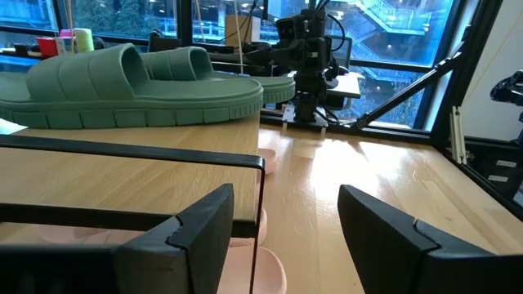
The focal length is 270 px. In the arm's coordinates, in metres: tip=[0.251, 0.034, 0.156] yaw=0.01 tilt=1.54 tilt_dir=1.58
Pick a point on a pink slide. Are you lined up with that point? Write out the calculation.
Pink slide: pixel (270, 277)
Going straight down, the gripper lands: below the picture
Gap right in the picture ≈ 0.012 m
Gap up in the picture ≈ 0.120 m
Picture right, in the arm's axes = (cos(yaw), sin(yaw)) = (cos(0.01), sin(0.01)) = (1.000, 0.010)
Picture up, in the arm's axes = (-sin(yaw), cos(yaw)) = (-0.010, 1.000)
Move = gap right * picture right + gap up * picture up = 0.012 * (1.000, 0.010) + 0.120 * (-0.010, 1.000) = (0.011, 0.120) m
Goal = tip + move = (0.251, 0.034) + (0.011, 0.120) = (0.262, 0.154) m
Distance to move = sqrt(0.011^2 + 0.120^2) = 0.121 m
Lined up (within 0.02 m)? 0.121 >= 0.02, so no
